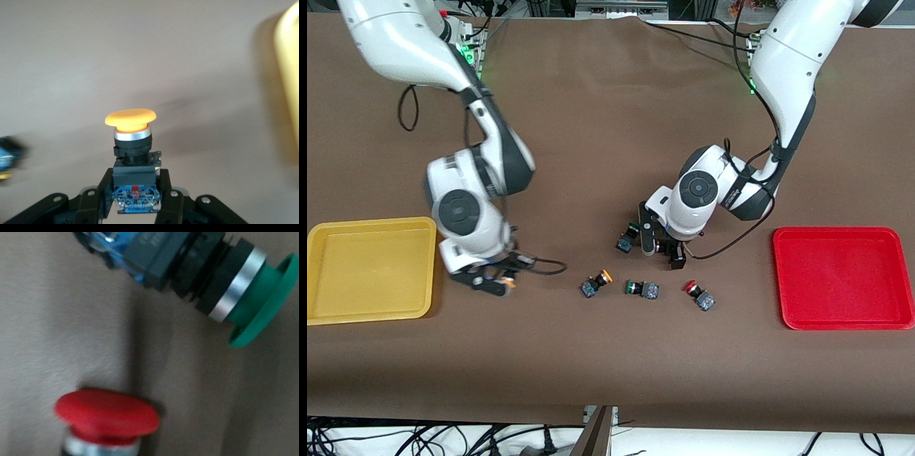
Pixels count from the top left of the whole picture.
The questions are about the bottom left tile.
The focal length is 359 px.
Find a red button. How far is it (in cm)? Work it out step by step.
Location: (105, 421)
Endpoints: (56, 415), (158, 415)
Span in pixels = 158 − 56 = 102 px
Actual span ≈ 3.6 cm
Distance = focal length × actual span ÷ span in pixels = 359 × 3.6 ÷ 102 = 12.7 cm
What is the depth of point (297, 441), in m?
0.152
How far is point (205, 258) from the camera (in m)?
0.120
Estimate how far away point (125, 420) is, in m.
0.121
